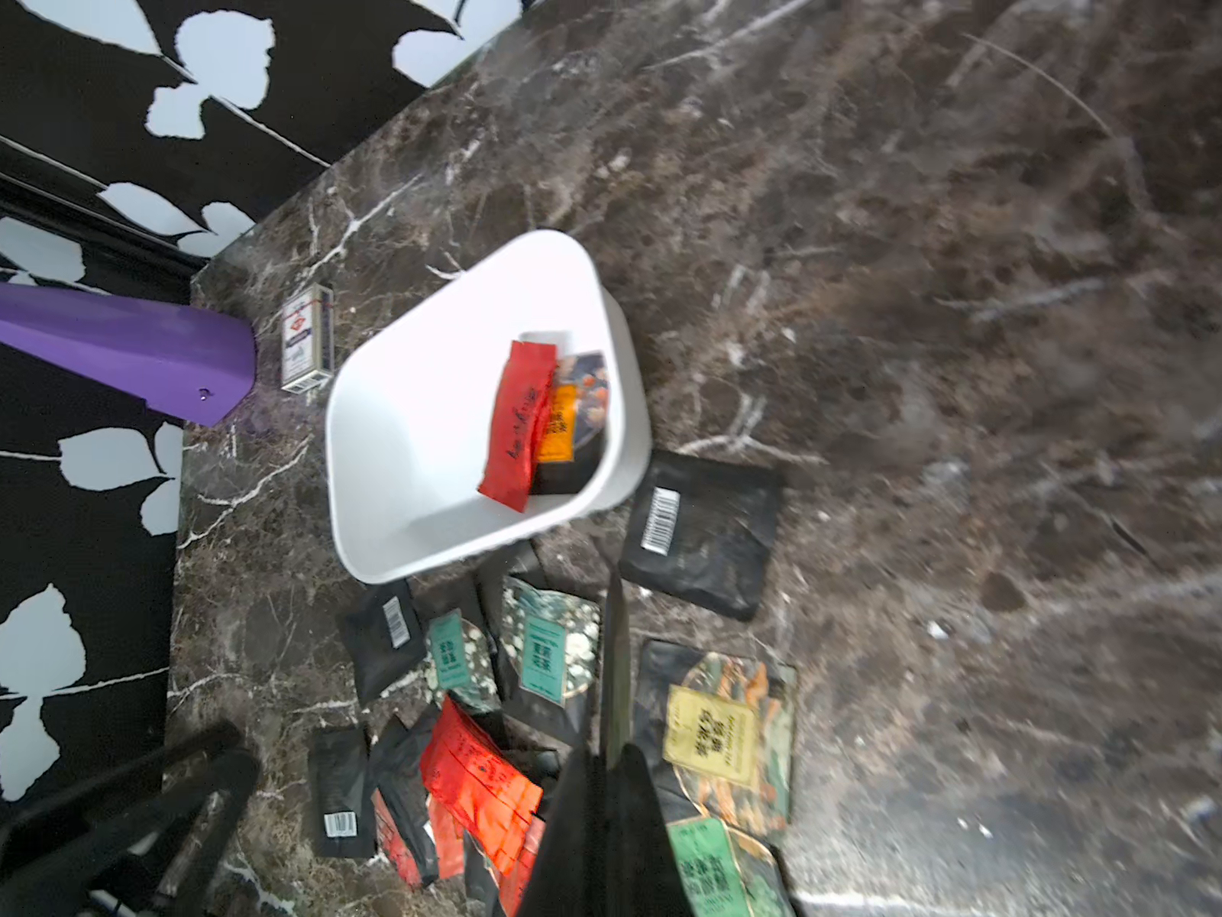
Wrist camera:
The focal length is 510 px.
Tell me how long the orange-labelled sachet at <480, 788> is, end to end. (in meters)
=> It comes to about 0.091 m.
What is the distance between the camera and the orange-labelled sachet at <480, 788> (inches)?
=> Roughly 12.9 in.
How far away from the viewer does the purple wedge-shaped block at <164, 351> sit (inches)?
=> The camera is 20.3 in from the purple wedge-shaped block at <164, 351>.
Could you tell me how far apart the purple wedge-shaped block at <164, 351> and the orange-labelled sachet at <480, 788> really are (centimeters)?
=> Close to 50.5 cm.
